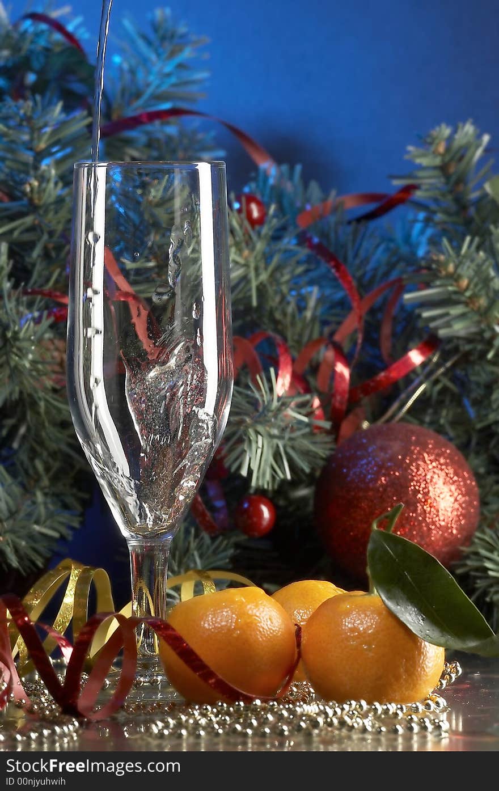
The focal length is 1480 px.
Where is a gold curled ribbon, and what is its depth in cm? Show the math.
Position in the image: (104, 603)
Endpoints: (9, 624), (244, 576)
Size in the image = √((244 - 9)² + (624 - 576)²) = 240 px
Actual size ≈ 9.4 cm
Depth = focal length · actual size / size in the image = 1480 · 9.4 / 240 = 58.0 cm
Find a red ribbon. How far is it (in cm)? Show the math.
Position in the image: (182, 111)
Endpoints: (105, 124), (273, 159)
Size in the image = √((273 - 105)² + (159 - 124)²) = 172 px
Actual size ≈ 9.5 cm
Depth = focal length · actual size / size in the image = 1480 · 9.5 / 172 = 81.7 cm
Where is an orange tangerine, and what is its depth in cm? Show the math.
Position in the image: (368, 653)
Endpoints: (304, 630), (437, 680)
Size in the image = √((437 - 304)² + (680 - 630)²) = 142 px
Actual size ≈ 4.9 cm
Depth = focal length · actual size / size in the image = 1480 · 4.9 / 142 = 51.1 cm
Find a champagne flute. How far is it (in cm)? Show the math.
Position in the image: (150, 352)
Endpoints: (142, 684), (150, 162)
Size in the image = √((150 - 142)² + (684 - 162)²) = 522 px
Actual size ≈ 19.0 cm
Depth = focal length · actual size / size in the image = 1480 · 19.0 / 522 = 53.9 cm
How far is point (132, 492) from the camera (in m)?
0.54
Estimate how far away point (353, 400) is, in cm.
79.9
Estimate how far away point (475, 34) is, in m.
0.95
